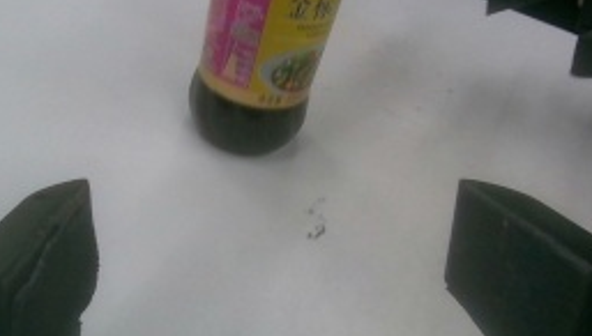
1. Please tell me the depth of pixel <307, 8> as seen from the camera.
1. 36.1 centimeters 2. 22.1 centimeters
2
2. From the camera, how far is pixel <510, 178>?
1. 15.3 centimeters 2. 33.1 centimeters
2
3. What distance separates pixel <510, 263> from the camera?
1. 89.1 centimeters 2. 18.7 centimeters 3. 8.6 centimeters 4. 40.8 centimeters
3
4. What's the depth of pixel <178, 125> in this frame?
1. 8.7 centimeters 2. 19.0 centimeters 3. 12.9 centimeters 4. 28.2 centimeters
4
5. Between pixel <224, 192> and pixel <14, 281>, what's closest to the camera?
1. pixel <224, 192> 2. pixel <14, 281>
2
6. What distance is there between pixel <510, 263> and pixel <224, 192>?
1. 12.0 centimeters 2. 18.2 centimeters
2
